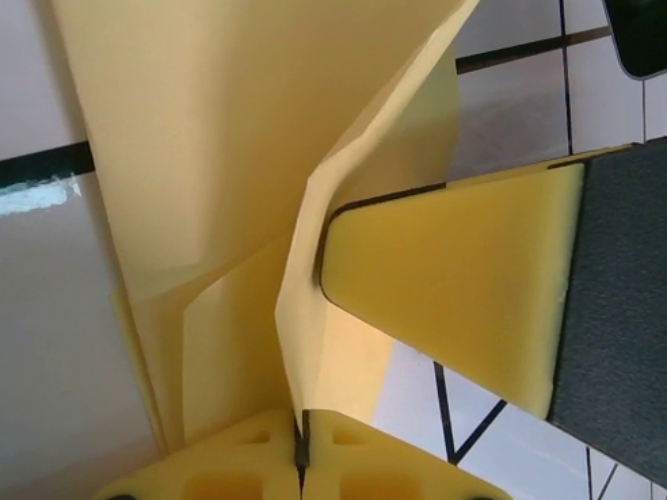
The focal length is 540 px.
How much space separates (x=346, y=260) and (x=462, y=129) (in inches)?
2.56

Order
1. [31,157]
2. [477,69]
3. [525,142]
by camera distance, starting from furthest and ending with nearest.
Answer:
[525,142], [477,69], [31,157]

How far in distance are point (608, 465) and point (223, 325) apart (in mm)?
245

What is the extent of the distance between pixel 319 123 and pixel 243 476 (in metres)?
0.062

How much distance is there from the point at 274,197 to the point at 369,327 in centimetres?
3.8

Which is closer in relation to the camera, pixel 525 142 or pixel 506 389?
pixel 506 389

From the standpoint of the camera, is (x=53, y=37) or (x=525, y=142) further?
(x=525, y=142)

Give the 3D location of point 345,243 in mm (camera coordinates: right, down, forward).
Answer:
(2, -1, 92)

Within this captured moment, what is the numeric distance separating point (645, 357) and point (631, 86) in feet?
0.712

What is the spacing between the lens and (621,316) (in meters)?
0.073

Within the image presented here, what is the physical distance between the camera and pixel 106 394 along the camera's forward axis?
72mm

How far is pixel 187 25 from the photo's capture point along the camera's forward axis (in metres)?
0.077

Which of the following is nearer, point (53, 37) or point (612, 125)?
point (53, 37)

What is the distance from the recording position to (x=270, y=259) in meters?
0.093

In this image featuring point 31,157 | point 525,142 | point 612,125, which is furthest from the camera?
point 612,125

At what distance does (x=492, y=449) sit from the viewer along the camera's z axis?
6.51 inches

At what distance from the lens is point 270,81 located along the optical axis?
0.297 feet

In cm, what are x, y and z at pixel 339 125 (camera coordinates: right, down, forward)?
(0.1, -2.4, 10.5)

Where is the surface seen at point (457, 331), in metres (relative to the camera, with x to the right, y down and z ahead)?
(0.018, 0.012, 0.080)

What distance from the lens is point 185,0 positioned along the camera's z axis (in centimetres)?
7.6

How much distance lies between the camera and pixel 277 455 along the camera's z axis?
7.4cm

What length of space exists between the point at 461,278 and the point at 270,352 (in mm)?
36

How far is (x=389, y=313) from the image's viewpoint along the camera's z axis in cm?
8.6
